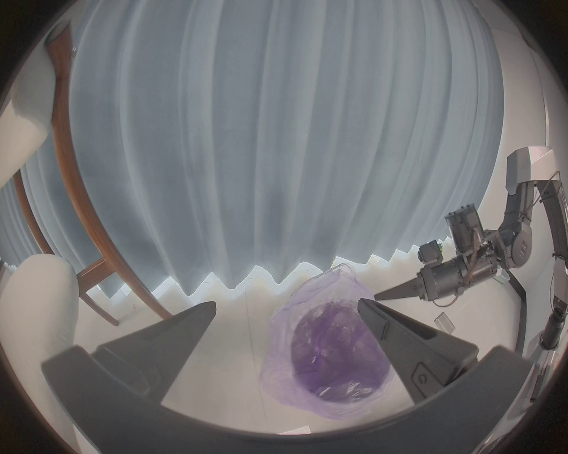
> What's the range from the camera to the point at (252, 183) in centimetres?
42.1
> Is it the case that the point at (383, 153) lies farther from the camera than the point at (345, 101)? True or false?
True
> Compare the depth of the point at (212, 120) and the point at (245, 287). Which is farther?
point at (245, 287)
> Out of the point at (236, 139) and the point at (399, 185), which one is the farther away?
point at (399, 185)
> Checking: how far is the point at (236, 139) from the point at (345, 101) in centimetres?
31.8
